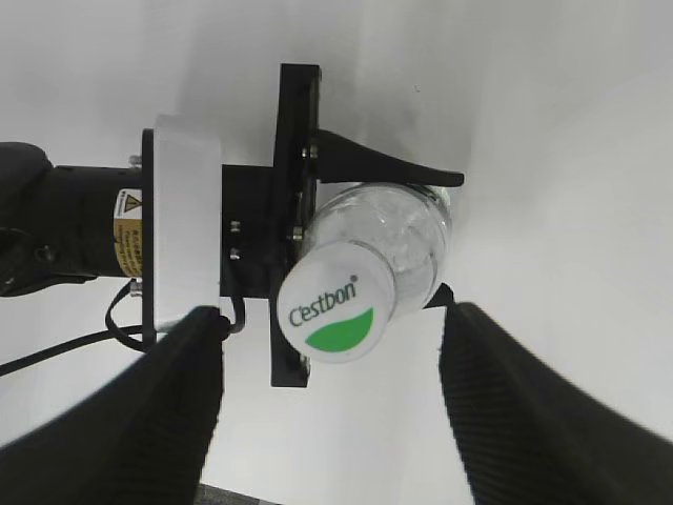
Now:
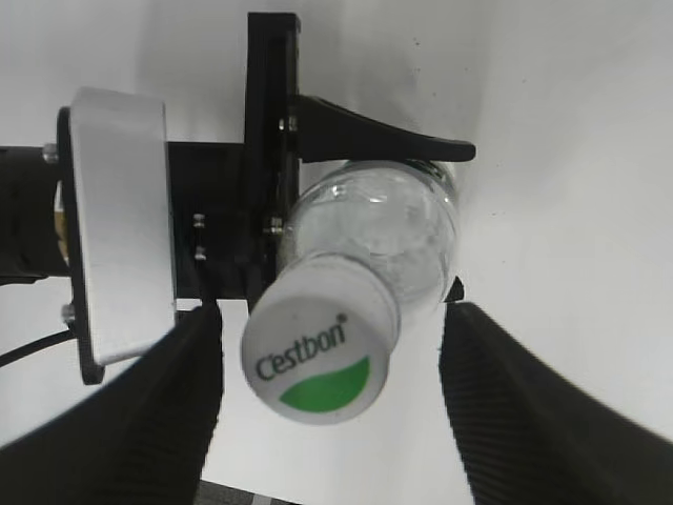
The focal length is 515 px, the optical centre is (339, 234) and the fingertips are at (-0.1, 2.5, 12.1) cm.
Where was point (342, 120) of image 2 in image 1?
[354, 150]
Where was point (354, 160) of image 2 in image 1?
[364, 182]
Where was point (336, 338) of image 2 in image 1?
[349, 294]
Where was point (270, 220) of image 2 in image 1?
[292, 229]
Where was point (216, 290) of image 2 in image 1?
[243, 290]
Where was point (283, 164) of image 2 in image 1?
[304, 184]
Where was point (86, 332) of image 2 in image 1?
[151, 303]
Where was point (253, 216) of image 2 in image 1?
[278, 225]
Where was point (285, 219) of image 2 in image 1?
[305, 228]
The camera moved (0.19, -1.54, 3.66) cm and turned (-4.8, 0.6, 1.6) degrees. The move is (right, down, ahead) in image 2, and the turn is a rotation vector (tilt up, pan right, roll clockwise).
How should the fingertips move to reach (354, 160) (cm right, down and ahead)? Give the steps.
Same point in image 1: (364, 182)
Lens distortion: small
With the camera's turn undone = (364, 182) rotated by (4.8, -0.6, -1.6) degrees = (357, 137)
Shift in y = 137 - 160 = -23 px
Pixels from centre = 137 - 234 = -97 px
Depth = (focal length × move down - pixels from centre × move ahead) / shift = (515 × (-1.54) - (-97) × 3.66) / (-23) = (-793.1 - (-355.02)) / (-23) = -438.08 / (-23) = 19.0 cm
Right of the camera = (x - centre x) × depth / focal length = (354 - 339) × 19.0 / 515 = 0.6 cm
Down from the camera = (y - centre y) × depth / focal length = (160 - 234) × 19.0 / 515 = -2.7 cm
Offset = (right, down, depth) - fingertips = (0.6, -2.7, 19.0) - (-0.1, 2.5, 12.1) = (0.7, -5.2, 6.9) cm
If I closed now, would that point be between the fingertips? no
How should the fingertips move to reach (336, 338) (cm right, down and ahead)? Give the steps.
Same point in image 1: (349, 294)
Lens distortion: small
With the camera's turn undone = (349, 294) rotated by (4.8, -0.6, -1.6) degrees = (345, 250)
Shift in y = 250 - 338 = -88 px
Pixels from centre = 250 - 234 = 16 px
Depth = (focal length × move down - pixels from centre × move ahead) / shift = (515 × (-1.54) - 16 × 3.66) / (-88) = (-793.1 - 58.56) / (-88) = -851.66 / (-88) = 9.7 cm
Right of the camera = (x - centre x) × depth / focal length = (336 - 339) × 9.7 / 515 = -0.1 cm
Down from the camera = (y - centre y) × depth / focal length = (338 - 234) × 9.7 / 515 = 2.0 cm
Offset = (right, down, depth) - fingertips = (-0.1, 2.0, 9.7) - (-0.1, 2.5, 12.1) = (0.0, -0.5, -2.4) cm
If I closed now, would that point be between the fingertips? maybe
